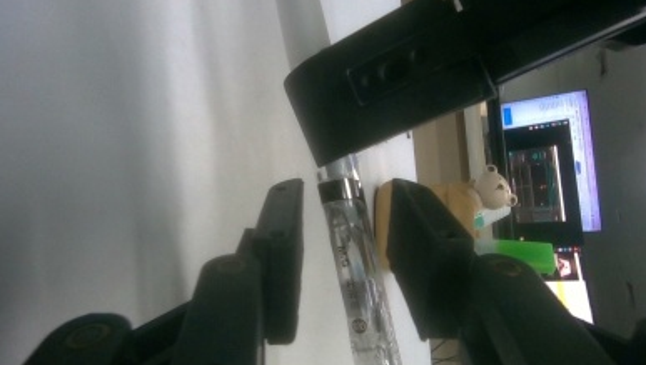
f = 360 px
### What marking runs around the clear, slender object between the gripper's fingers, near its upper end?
A dark band

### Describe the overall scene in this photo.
A dark gripper's two fingers are on either side of a clear, slender object with a dark band, and another black device reaches in from the upper right. A pale, smooth surface fills the left side. On the right are a small bear figure, a bright green item and lit screens, and the background appears turned on its side.

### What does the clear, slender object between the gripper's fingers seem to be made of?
It seems to be made of transparent plastic.

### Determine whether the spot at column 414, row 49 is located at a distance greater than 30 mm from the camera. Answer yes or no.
yes

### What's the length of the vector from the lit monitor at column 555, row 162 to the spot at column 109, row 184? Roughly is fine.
roughly 1804 mm

